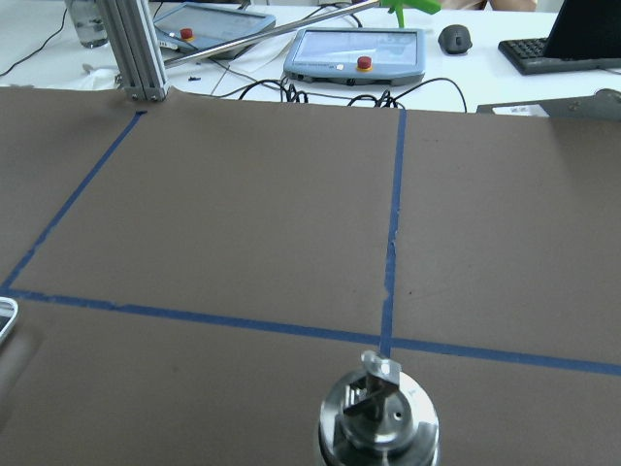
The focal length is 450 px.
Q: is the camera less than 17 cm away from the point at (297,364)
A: No.
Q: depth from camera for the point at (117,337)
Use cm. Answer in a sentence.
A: It's about 42.0 cm away.
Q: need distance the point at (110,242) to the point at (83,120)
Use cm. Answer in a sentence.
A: It's about 28.5 cm.
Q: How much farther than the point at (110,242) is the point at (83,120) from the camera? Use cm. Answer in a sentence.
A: The point at (83,120) is farther by 18.1 cm.
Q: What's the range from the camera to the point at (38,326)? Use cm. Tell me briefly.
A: Roughly 43.1 cm.
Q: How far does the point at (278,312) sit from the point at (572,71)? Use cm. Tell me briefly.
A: Best guess: 88.9 cm.
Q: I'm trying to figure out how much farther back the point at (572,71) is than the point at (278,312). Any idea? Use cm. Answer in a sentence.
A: The point at (572,71) is farther by 51.9 cm.
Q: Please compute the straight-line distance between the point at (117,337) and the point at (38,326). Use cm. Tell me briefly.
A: Roughly 8.3 cm.
